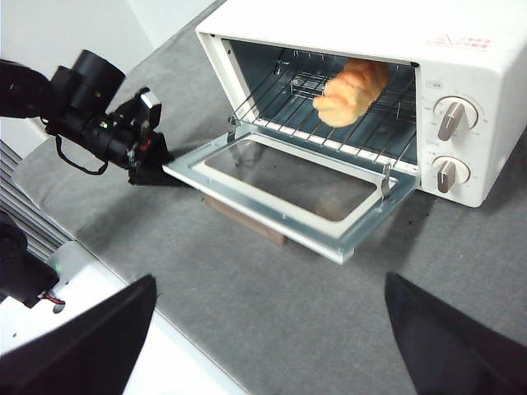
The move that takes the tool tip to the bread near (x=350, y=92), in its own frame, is 91 millimeters to the right, 29 millimeters up and 333 millimeters forward.
